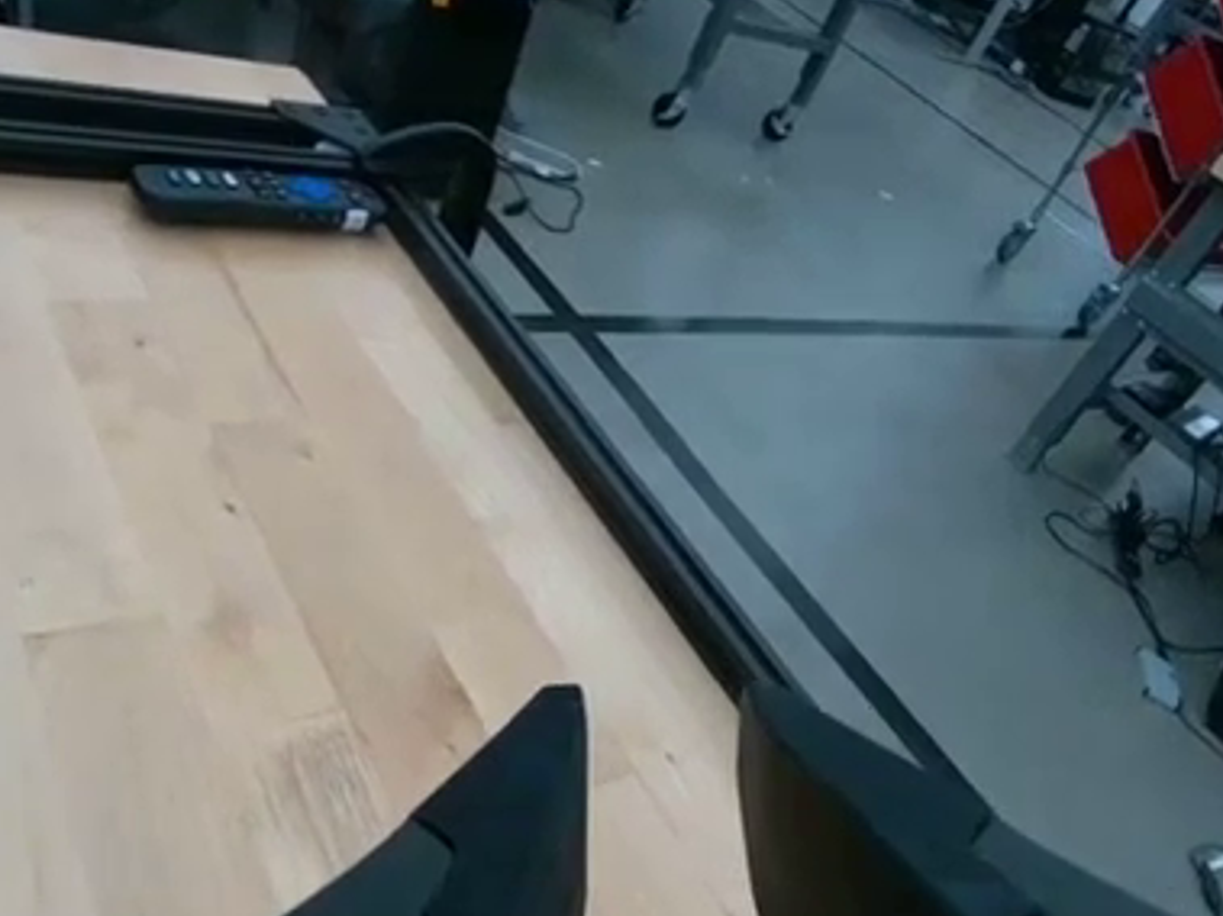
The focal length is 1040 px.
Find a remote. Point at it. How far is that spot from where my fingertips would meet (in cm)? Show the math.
Where the fingertips would meet: at (667, 723), depth ≈ 10.9 cm
Remote: at (233, 198), depth ≈ 55.7 cm
Forward = object depth − fingertip depth = 55.7 − 10.9 = 44.8 cm
Right of the fingertips ≈ -18.9 cm
Down from the fingertips ≈ -20.5 cm
Total distance = √(forward² + right² + down²) = √(44.8² + (-18.9)² + (-20.5)²) = 52.8 cm
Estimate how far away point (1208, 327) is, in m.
2.366
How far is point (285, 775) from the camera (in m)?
0.340
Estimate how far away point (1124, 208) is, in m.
3.418
